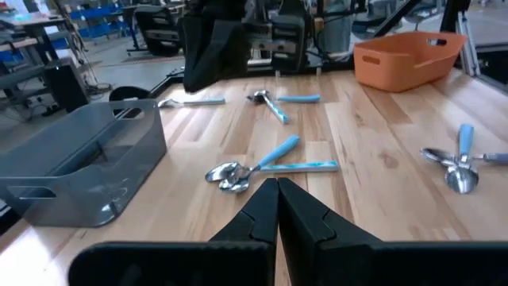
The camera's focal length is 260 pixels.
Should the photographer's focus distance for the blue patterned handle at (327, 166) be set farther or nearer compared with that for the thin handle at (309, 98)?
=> nearer
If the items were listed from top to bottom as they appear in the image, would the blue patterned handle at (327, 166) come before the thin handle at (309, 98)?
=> no
